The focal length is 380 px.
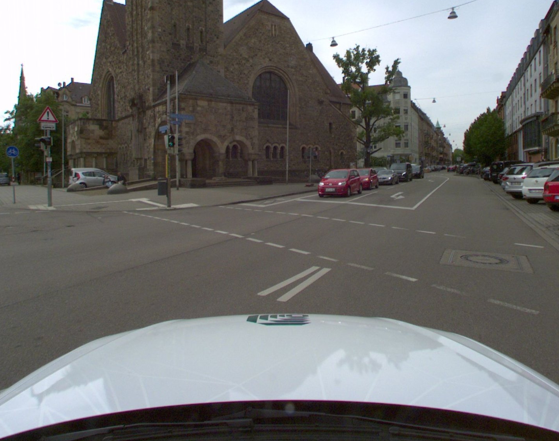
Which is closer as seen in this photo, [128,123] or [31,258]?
[31,258]

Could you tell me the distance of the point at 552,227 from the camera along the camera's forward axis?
9.30 metres

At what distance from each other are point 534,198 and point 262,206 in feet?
35.2

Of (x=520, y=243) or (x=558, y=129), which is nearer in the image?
(x=520, y=243)

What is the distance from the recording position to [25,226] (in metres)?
10.9

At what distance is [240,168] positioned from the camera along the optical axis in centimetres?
3869

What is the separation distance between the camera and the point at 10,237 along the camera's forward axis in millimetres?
8916

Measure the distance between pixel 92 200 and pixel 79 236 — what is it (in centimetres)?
1229

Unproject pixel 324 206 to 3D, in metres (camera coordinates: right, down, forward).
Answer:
(1.75, -0.59, 15.22)

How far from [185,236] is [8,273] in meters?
3.53

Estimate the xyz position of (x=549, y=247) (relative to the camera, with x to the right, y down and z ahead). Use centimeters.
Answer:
(485, 46, 704)

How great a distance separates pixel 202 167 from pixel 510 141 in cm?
5988

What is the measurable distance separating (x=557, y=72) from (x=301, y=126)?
24.4 m

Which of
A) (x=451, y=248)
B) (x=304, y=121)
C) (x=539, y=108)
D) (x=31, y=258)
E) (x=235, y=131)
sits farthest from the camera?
(x=539, y=108)

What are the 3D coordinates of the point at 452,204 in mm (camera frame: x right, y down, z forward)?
(7098, -711, 15737)

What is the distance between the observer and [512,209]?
13.8m

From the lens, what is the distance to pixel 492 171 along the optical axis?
101 ft

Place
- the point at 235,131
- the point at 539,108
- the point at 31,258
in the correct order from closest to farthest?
the point at 31,258 < the point at 235,131 < the point at 539,108

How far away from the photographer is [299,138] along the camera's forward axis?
4340cm

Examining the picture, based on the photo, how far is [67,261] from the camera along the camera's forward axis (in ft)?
21.0

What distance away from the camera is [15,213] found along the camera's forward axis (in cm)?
1508

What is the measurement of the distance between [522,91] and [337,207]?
6262 centimetres
